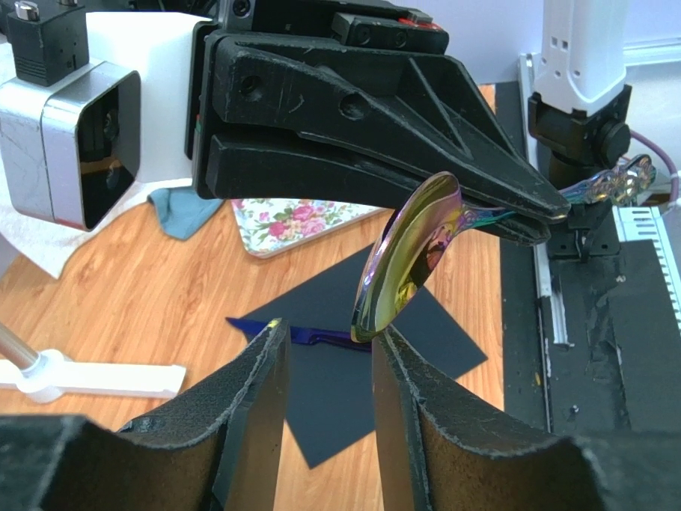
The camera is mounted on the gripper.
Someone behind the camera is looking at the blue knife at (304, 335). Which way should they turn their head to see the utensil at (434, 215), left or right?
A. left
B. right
B.
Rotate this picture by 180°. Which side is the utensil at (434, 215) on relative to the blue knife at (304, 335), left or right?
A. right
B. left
B.
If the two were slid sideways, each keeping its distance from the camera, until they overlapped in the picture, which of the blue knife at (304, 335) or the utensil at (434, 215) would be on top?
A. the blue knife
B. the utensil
B.
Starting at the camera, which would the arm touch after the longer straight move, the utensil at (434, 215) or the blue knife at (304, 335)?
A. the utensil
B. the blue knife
B.
